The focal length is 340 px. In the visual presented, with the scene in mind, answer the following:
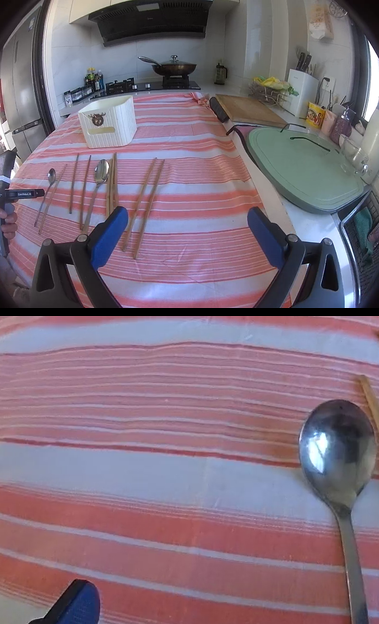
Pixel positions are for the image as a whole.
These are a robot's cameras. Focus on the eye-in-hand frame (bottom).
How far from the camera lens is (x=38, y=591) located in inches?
5.17

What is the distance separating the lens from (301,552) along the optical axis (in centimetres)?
12.6

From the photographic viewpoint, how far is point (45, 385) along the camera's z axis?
0.668 feet

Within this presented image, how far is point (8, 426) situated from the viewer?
0.189m

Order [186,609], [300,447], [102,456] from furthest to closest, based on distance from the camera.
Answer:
[102,456] → [300,447] → [186,609]

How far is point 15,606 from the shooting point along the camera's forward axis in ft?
0.422

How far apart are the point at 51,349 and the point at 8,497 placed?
0.120m

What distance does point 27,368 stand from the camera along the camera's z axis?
219mm

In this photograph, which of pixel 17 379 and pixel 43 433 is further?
pixel 17 379

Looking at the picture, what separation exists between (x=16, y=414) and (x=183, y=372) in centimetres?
10.8

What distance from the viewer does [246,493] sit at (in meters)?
0.143

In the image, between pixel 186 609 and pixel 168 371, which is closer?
pixel 186 609

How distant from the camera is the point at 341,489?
0.426 feet

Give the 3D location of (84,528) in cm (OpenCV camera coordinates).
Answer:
(-4.7, 2.5, 14.5)

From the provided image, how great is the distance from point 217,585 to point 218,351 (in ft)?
0.444

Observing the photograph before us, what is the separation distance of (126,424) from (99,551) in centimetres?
6.8

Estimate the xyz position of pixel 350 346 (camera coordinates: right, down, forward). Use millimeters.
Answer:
(98, -79, 187)
